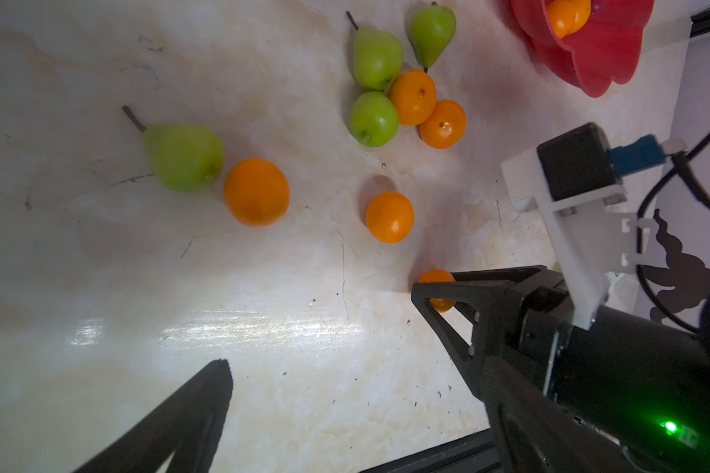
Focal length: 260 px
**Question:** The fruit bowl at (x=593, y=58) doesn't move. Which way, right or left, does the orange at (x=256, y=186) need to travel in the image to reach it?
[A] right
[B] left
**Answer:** A

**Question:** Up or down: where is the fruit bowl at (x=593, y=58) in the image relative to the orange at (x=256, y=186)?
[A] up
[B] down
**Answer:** A

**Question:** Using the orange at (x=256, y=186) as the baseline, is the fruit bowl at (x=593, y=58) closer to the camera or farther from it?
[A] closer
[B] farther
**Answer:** B

